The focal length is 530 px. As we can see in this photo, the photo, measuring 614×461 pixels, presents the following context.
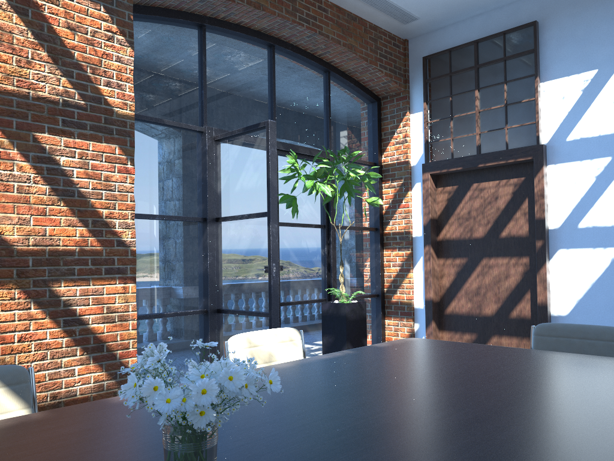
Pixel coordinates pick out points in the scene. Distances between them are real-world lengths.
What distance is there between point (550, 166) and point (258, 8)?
3242 millimetres

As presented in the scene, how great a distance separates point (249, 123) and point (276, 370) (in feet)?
11.4

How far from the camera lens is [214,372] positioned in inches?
40.6

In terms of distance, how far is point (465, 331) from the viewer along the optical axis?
6.06 metres

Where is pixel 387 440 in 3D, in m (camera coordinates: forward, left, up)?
(1.40, -0.21, -0.50)

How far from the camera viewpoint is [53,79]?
3473mm

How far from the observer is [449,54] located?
6.08 m

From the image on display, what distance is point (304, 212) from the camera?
582cm

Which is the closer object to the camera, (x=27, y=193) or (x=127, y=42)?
(x=27, y=193)

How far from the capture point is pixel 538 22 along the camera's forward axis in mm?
5426

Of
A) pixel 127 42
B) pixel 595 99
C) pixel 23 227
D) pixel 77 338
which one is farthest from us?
pixel 595 99

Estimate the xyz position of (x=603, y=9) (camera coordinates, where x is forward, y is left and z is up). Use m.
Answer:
(5.03, -2.81, 2.29)

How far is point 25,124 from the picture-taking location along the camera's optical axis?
11.0ft

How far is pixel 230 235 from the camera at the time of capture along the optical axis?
187 inches

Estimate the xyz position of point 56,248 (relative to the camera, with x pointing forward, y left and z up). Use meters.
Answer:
(3.45, 1.63, 0.02)

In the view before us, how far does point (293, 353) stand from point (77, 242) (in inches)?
66.9

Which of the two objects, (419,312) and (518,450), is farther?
(419,312)

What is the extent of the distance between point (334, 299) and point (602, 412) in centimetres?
443

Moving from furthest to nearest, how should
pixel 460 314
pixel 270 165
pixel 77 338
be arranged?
pixel 460 314, pixel 270 165, pixel 77 338

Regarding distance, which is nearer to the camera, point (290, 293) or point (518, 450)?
point (518, 450)

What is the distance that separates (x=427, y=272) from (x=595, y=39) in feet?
9.48

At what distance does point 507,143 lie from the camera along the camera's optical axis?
5621mm

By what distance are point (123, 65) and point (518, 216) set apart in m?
4.12
